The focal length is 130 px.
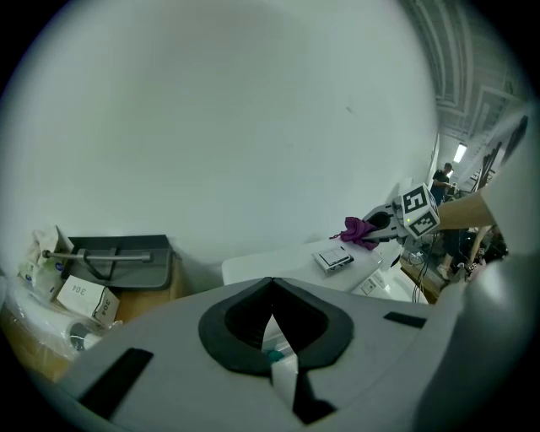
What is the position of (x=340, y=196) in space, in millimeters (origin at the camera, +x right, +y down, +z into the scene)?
(231, -64, 390)

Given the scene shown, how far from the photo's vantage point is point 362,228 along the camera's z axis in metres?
0.271

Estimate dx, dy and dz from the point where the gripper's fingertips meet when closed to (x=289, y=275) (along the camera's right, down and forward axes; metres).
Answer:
(0.022, 0.043, 0.083)

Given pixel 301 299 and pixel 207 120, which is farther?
pixel 207 120

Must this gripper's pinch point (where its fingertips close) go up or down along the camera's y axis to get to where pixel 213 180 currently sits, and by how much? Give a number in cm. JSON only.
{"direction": "up", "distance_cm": 11.7}

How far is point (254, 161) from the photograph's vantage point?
233mm

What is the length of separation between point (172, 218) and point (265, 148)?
229 millimetres

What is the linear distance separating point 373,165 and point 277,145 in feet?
1.384

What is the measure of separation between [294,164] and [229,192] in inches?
5.96

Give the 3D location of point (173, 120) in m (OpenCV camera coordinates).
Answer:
(-0.152, -0.149, 0.142)

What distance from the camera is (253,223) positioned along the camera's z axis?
30.2 cm

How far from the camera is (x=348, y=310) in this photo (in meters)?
0.052

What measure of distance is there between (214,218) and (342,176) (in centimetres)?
37.6

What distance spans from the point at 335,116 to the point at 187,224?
41.9 cm

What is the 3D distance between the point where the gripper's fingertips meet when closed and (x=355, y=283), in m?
0.192

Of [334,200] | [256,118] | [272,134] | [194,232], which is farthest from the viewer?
[334,200]

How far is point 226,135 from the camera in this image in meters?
0.190

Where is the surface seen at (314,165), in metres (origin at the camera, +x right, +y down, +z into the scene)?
(0.106, -0.122, 0.292)

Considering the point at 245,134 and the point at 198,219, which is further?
the point at 198,219

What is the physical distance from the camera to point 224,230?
28.0cm

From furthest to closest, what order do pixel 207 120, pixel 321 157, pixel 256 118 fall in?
pixel 321 157 > pixel 256 118 > pixel 207 120

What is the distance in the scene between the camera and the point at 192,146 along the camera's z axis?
0.578ft

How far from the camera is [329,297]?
6.8 cm

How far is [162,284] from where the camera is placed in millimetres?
170

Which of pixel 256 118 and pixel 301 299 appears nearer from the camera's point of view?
pixel 301 299

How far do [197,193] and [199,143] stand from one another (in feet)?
0.297

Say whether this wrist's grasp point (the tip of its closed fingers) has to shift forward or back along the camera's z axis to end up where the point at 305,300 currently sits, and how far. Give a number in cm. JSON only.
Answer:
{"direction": "back", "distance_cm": 4.2}
